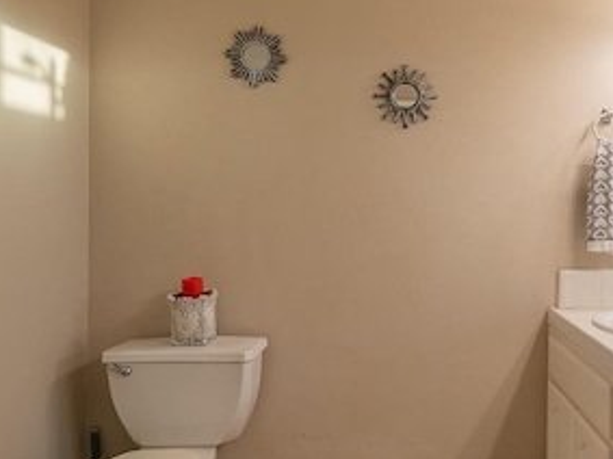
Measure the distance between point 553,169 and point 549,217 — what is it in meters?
0.19

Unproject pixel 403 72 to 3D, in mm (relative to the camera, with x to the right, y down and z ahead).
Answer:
(397, -624, 2351)

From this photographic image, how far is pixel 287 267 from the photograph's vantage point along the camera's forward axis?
2.48 meters

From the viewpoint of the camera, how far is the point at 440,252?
2361mm

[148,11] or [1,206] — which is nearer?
[1,206]

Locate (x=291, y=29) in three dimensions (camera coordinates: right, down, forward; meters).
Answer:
(-0.04, -0.79, 2.44)

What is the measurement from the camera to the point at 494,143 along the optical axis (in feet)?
7.55

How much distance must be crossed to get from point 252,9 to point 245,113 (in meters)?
0.41

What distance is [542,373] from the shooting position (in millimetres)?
2300

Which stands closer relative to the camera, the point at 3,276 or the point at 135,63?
the point at 3,276

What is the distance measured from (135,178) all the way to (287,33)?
82cm

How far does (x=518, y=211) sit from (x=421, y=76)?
0.66 meters

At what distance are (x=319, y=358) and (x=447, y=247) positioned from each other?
2.21ft

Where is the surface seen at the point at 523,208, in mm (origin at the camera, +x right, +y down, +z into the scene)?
(874, -83, 2293)

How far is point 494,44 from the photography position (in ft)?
7.52

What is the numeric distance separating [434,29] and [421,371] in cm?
137

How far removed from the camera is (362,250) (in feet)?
7.94

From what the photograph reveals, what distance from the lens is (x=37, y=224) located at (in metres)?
2.32

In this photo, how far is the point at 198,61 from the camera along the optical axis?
2510mm

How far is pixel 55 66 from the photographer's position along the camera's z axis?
239 cm
